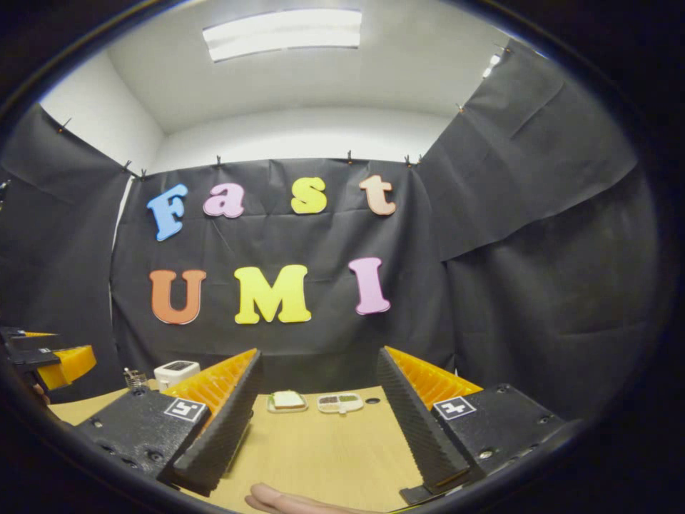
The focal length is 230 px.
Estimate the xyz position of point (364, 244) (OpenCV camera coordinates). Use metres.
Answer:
(0.114, -0.073, 1.189)

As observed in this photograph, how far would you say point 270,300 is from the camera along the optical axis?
40.72 inches

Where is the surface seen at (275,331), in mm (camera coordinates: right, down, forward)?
(-305, 393, 978)

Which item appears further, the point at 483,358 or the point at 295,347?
the point at 295,347

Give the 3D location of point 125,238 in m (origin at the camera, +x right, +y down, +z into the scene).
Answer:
(-1.185, -0.132, 0.834)

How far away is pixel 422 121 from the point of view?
8.023 ft

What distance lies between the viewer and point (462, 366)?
2.917ft

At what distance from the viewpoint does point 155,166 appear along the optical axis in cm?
165.6

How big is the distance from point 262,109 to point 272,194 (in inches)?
76.55

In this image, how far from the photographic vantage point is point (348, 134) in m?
2.084

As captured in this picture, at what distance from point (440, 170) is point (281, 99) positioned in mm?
2199

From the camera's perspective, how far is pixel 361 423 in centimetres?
51.5

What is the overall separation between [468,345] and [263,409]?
0.907 meters

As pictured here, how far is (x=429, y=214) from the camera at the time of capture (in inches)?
49.66

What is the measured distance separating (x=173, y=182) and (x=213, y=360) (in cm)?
120.6

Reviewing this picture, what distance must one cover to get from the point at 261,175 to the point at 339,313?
3.309 ft

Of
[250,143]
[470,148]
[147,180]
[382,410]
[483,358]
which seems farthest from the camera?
[250,143]

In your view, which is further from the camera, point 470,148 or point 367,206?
point 367,206

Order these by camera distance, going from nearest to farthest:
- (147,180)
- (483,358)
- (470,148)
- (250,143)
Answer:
(483,358), (470,148), (147,180), (250,143)

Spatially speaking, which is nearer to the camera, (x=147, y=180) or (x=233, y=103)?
(x=147, y=180)

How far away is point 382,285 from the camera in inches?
43.52

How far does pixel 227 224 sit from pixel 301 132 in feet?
5.160

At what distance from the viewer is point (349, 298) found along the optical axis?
107.4 cm
